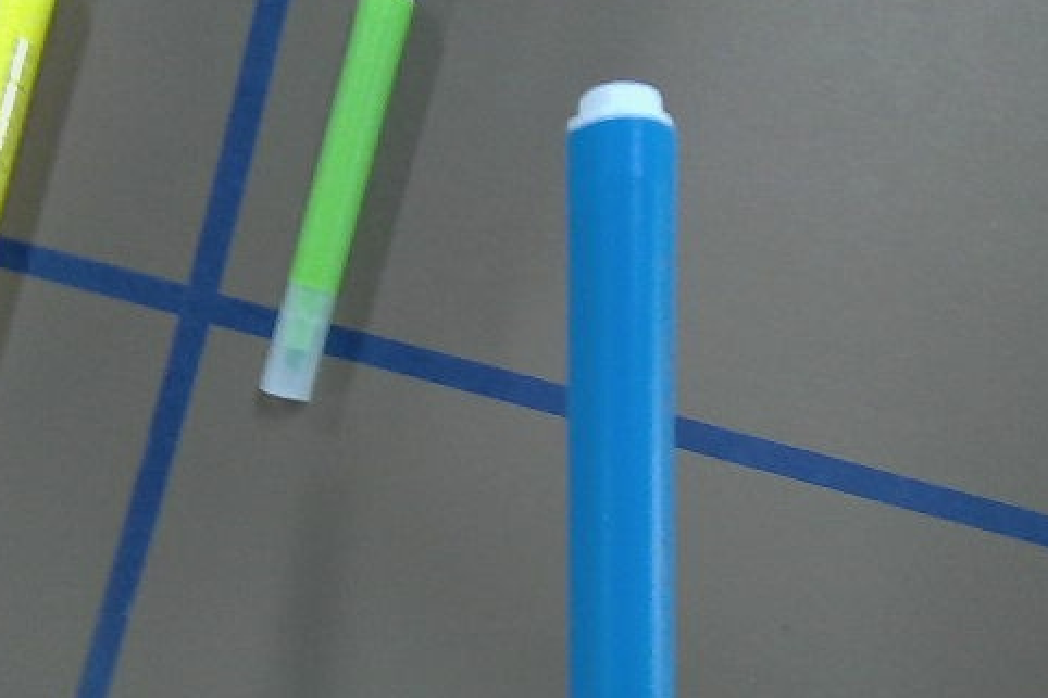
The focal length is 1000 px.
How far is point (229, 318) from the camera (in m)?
0.318
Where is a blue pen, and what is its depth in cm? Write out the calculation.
Pixel: (620, 131)
Edges: (570, 522), (672, 522)
Span in pixels = 672 - 570 = 102 px
Real span ≈ 1.3 cm
Depth = focal length · real span / span in pixels = 1000 · 1.3 / 102 = 12.7 cm
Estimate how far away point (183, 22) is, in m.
0.311
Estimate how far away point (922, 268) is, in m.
0.316
